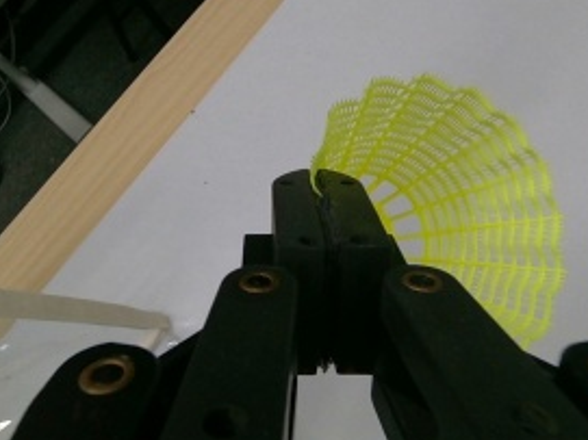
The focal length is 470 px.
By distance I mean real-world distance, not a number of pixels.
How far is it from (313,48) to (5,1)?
1430 millimetres

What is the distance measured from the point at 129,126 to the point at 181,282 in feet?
0.536

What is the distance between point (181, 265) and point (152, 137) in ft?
0.421

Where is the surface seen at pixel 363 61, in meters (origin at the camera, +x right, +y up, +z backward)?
(0.043, 0.099, -0.292)

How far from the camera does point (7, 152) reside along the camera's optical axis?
1.441 m

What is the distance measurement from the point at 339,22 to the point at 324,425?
24.6 centimetres

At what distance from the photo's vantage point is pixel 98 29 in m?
1.541

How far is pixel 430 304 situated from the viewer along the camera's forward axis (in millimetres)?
70

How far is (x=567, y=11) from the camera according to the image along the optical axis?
10.21 inches

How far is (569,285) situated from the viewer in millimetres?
206

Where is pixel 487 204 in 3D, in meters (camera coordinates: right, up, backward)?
(0.058, 0.005, -0.144)

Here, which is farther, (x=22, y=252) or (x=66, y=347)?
(x=22, y=252)

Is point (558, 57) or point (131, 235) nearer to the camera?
point (558, 57)

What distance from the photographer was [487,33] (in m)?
0.271

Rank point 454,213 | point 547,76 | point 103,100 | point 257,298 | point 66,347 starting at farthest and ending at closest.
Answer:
point 103,100 → point 66,347 → point 547,76 → point 454,213 → point 257,298

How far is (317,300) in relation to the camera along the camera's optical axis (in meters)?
0.088

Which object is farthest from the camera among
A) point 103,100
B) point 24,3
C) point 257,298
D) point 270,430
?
point 24,3

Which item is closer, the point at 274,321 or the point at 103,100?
the point at 274,321

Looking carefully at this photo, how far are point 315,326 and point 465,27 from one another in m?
0.250

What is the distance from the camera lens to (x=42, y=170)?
1.353 m

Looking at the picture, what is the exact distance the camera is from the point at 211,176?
0.295 meters

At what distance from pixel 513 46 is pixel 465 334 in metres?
0.248

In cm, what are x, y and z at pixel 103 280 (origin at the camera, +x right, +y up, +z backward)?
(-11.9, -3.8, -29.0)
